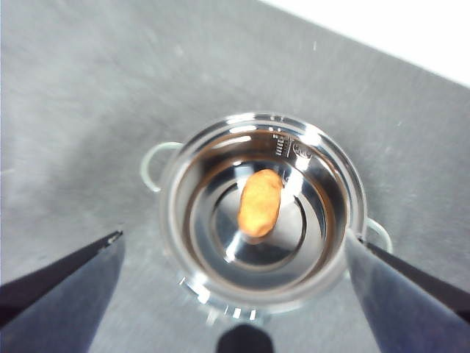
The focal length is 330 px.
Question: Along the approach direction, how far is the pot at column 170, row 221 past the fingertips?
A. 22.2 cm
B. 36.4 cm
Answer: A

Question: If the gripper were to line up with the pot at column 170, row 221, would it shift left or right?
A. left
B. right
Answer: A

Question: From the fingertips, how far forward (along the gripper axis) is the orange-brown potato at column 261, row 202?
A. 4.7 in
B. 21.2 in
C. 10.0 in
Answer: C

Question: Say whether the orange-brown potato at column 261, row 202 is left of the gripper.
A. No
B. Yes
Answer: A

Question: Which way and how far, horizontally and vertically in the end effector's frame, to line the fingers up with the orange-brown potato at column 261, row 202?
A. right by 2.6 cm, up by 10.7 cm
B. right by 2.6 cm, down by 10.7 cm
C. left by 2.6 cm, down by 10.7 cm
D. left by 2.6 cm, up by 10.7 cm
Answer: B

